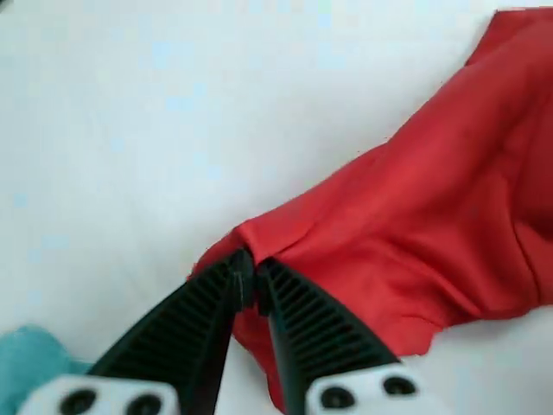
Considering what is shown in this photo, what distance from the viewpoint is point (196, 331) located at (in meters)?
0.094

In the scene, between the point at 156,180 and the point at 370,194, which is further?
the point at 156,180

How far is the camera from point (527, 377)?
0.660 feet

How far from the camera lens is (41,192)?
0.995 feet

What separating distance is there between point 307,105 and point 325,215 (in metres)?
0.107

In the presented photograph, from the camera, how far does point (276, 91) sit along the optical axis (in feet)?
0.864

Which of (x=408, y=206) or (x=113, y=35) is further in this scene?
(x=113, y=35)

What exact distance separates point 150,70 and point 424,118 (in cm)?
20.6

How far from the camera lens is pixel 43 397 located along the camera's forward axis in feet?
0.231

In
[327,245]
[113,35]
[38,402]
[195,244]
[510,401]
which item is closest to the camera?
[38,402]

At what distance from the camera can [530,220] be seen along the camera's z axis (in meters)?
0.190

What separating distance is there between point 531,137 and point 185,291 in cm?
18.1

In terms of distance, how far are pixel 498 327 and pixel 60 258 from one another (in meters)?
0.289

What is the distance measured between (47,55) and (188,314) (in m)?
0.322

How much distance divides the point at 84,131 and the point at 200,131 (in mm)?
99

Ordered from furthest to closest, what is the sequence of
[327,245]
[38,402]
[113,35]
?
[113,35] > [327,245] > [38,402]

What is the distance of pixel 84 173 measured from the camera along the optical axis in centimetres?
29.5

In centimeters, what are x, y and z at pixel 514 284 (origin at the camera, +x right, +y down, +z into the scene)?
(11.3, 3.6, 18.6)

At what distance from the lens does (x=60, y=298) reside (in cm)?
28.3

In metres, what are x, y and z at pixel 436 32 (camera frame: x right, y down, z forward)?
(0.098, -0.108, 0.241)

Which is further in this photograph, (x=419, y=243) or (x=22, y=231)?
(x=22, y=231)

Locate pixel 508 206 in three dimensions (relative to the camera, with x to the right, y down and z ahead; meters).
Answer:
(0.114, -0.001, 0.192)

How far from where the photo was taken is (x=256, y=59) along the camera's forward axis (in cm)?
27.2
